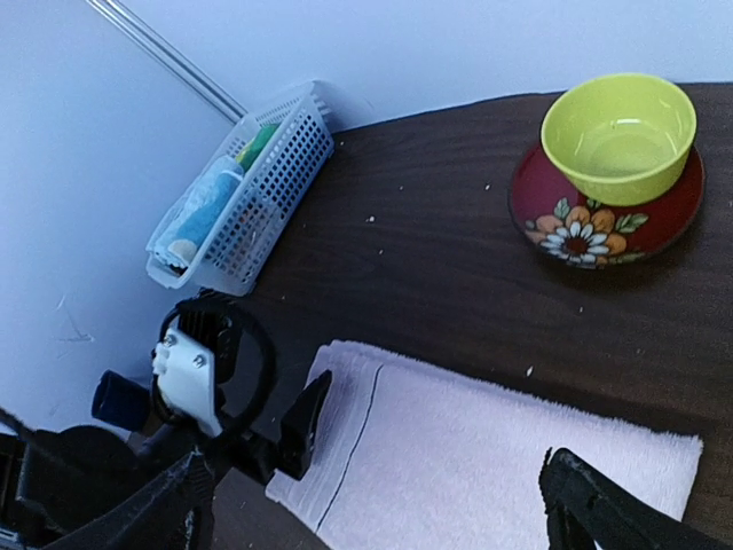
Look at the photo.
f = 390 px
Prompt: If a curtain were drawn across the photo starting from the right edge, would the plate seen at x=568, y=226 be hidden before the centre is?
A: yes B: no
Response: A

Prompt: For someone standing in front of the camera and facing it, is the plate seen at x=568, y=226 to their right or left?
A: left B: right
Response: A

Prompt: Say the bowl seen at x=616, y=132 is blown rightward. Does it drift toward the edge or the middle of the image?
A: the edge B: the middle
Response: A

